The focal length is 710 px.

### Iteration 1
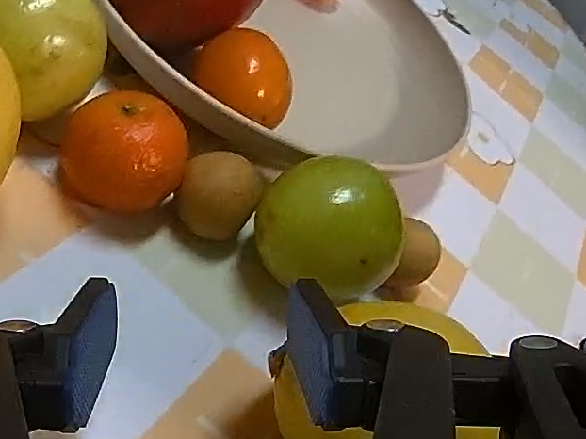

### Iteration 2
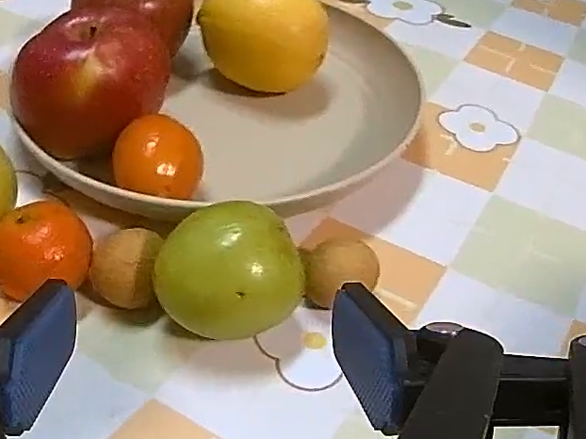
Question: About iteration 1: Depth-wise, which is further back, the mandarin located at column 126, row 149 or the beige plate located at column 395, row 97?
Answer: beige plate

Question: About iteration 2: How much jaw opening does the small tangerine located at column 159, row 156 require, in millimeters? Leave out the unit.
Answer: 36

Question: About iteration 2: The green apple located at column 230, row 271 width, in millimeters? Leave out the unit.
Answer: 46

